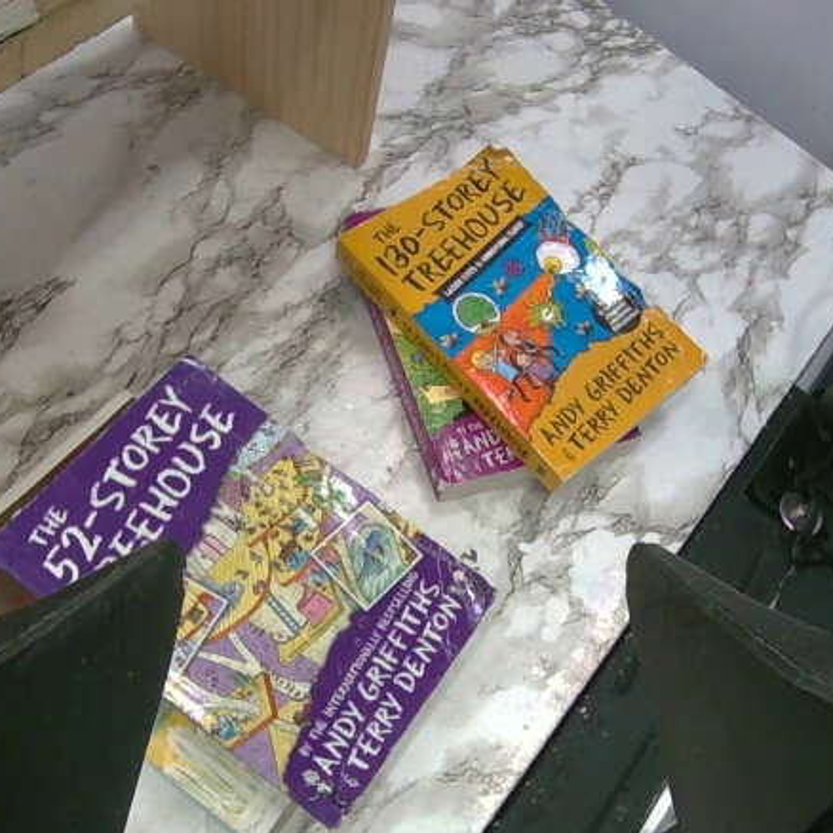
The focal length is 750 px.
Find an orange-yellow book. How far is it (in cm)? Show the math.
Position in the image: (552, 343)
Endpoints: (416, 195), (632, 427)
Size in the image = sqrt((632 - 416)**2 + (427 - 195)**2) = 317 px
Real size ~ 19.7 cm
Depth = focal length * real size / size in the image = 750 * 19.7 / 317 = 46.6 cm
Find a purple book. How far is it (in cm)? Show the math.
Position in the image: (328, 617)
Endpoints: (82, 453), (415, 710)
Size in the image = sqrt((415 - 82)**2 + (710 - 453)**2) = 421 px
Real size ~ 19.4 cm
Depth = focal length * real size / size in the image = 750 * 19.4 / 421 = 34.6 cm
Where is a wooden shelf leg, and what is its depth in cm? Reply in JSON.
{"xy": [307, 58], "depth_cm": 48.1}
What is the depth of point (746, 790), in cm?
9.2
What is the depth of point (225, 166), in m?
0.505
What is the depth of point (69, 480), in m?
0.341
